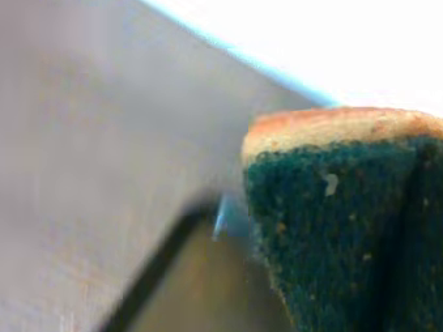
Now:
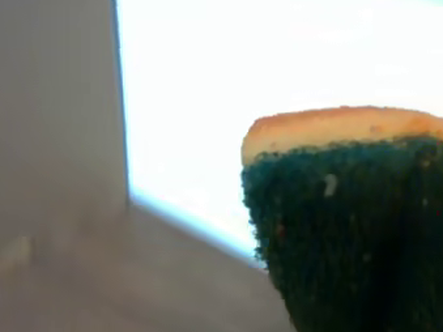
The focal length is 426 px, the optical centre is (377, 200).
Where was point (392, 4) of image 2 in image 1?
out of view
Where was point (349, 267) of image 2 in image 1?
moved
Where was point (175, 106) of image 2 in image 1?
out of view
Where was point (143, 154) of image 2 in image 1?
out of view
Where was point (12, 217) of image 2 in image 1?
out of view
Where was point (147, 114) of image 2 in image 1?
out of view
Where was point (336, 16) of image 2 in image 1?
out of view
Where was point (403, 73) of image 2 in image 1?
out of view
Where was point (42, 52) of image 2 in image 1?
out of view
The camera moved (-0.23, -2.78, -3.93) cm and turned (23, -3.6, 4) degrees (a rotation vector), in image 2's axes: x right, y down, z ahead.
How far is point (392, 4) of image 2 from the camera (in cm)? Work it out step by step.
In image 1: out of view, so can't triangulate
Depth by eye: about 33.6 cm
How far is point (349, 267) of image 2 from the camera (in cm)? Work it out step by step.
In image 1: it moved, so can't triangulate
Depth by eye: about 6.5 cm
